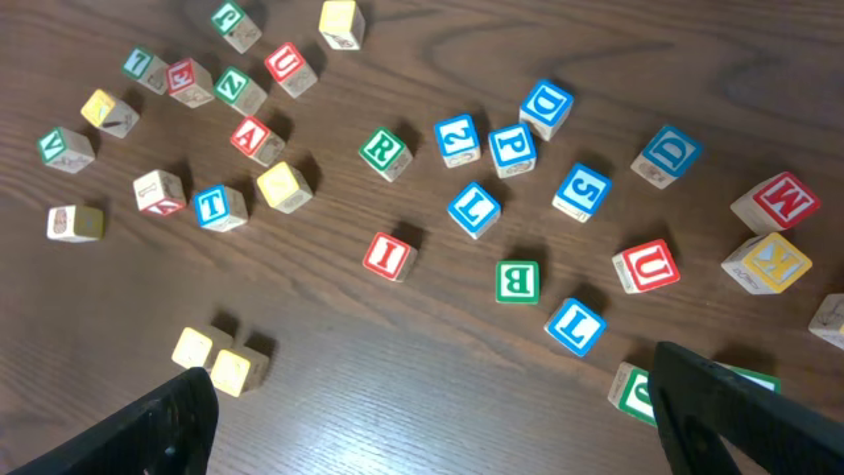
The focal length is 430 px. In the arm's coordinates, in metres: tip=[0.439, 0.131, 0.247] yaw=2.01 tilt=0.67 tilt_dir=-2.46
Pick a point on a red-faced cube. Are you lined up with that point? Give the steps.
Red-faced cube: pixel (646, 268)
Spot straight below the gripper: (478, 348)
Error right in the image ≈ 0.118 m
Error up in the image ≈ 0.057 m
Image right, in the arm's axes = (cos(yaw), sin(yaw)) = (cos(2.01), sin(2.01)) = (-0.425, 0.905)
Image up, in the arm's axes = (-sin(yaw), cos(yaw)) = (-0.905, -0.425)
Move = error right · image right + error up · image up = 0.118 · (-0.425, 0.905) + 0.057 · (-0.905, -0.425) = (-0.102, 0.083) m
New position = tip + move = (0.439, 0.131) + (-0.102, 0.083) = (0.337, 0.214) m
Distance to move = √((-0.102)² + 0.083²) = 0.132 m
Lined up (within 0.02 m)? 0.132 ≥ 0.02, so no
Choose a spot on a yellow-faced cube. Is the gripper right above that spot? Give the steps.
Yellow-faced cube: pixel (285, 190)
Spot straight below the gripper: (478, 348)
Error right in the image ≈ -0.158 m
Error up in the image ≈ 0.127 m
Image right, in the arm's axes = (cos(yaw), sin(yaw)) = (cos(2.01), sin(2.01)) = (-0.425, 0.905)
Image up, in the arm's axes = (-sin(yaw), cos(yaw)) = (-0.905, -0.425)
Move = error right · image right + error up · image up = -0.158 · (-0.425, 0.905) + 0.127 · (-0.905, -0.425) = (-0.048, -0.197) m
New position = tip + move = (0.439, 0.131) + (-0.048, -0.197) = (0.391, -0.066) m
Distance to move = √((-0.048)² + (-0.197)²) = 0.203 m
Lined up (within 0.02 m)? 0.203 ≥ 0.02, so no
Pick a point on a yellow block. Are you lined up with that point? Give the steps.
Yellow block: pixel (774, 261)
Spot straight below the gripper: (478, 348)
Error right in the image ≈ 0.197 m
Error up in the image ≈ 0.060 m
Image right, in the arm's axes = (cos(yaw), sin(yaw)) = (cos(2.01), sin(2.01)) = (-0.425, 0.905)
Image up, in the arm's axes = (-sin(yaw), cos(yaw)) = (-0.905, -0.425)
Move = error right · image right + error up · image up = 0.197 · (-0.425, 0.905) + 0.060 · (-0.905, -0.425) = (-0.138, 0.153) m
New position = tip + move = (0.439, 0.131) + (-0.138, 0.153) = (0.301, 0.284) m
Distance to move = √((-0.138)² + 0.153²) = 0.206 m
Lined up (within 0.02 m)? 0.206 ≥ 0.02, so no
